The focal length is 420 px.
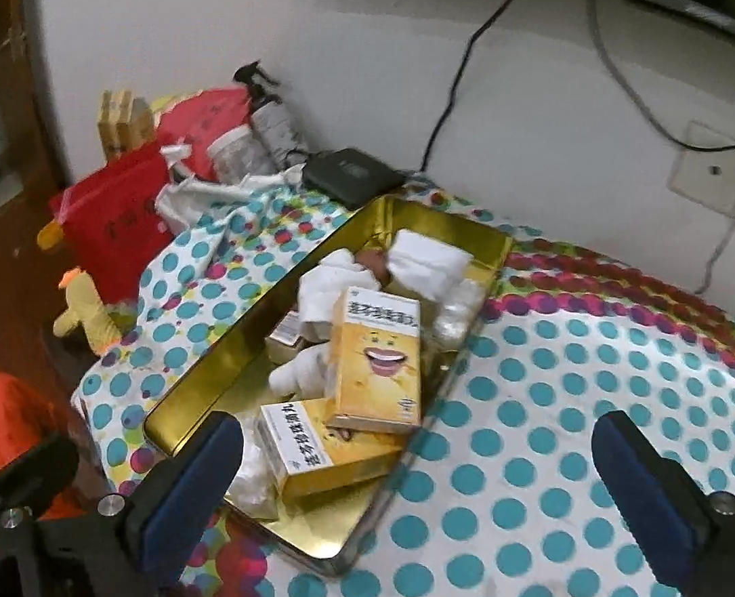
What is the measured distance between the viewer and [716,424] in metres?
0.271

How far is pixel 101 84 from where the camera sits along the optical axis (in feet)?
3.168

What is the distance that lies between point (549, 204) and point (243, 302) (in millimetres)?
373

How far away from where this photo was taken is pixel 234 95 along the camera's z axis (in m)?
0.606

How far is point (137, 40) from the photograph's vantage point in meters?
0.752

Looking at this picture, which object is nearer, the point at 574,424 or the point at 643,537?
the point at 643,537

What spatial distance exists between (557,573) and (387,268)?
0.264 meters

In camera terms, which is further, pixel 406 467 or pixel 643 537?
pixel 406 467

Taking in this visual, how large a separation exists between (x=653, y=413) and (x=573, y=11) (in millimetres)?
408

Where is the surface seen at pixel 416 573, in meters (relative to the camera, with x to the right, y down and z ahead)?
(0.026, 0.173, 0.220)

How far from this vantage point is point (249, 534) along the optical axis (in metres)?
0.238

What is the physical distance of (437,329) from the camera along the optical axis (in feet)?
1.087

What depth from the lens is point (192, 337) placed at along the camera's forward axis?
1.201ft

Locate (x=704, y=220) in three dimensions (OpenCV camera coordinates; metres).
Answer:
(0.378, -0.089, 0.351)

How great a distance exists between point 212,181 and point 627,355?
1.885ft

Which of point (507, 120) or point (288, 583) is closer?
point (288, 583)

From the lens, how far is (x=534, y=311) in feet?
1.274
